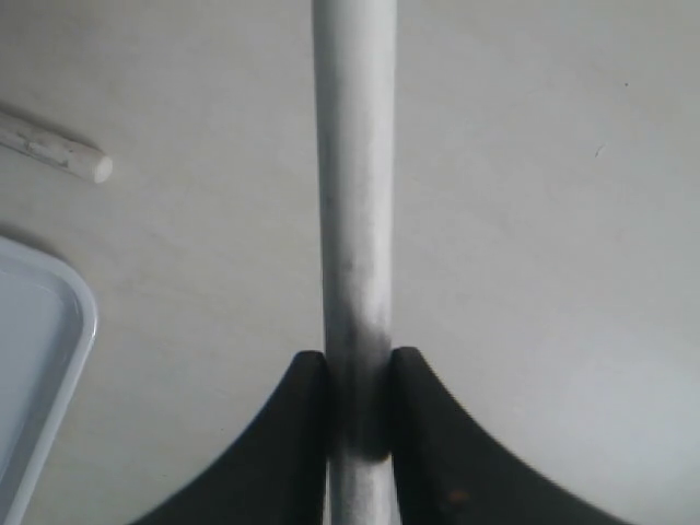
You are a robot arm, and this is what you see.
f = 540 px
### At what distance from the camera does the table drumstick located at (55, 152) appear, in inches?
Around 9.9 in

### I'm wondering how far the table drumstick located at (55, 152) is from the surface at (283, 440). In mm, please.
Around 224 mm

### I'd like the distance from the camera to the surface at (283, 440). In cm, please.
Around 8.1 cm

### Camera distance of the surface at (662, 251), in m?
Around 0.303 m

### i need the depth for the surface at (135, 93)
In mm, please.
Around 257 mm

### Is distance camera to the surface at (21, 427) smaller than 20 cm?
No

